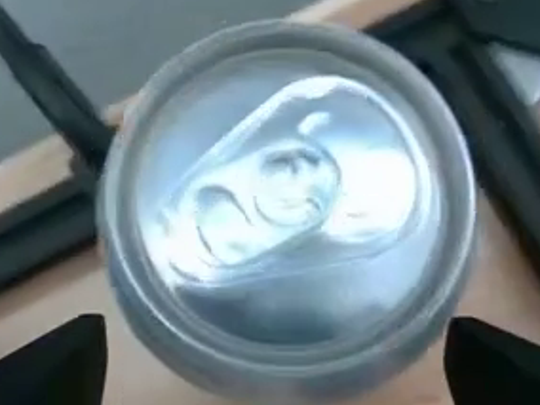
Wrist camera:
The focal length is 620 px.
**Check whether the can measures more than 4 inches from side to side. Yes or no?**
No

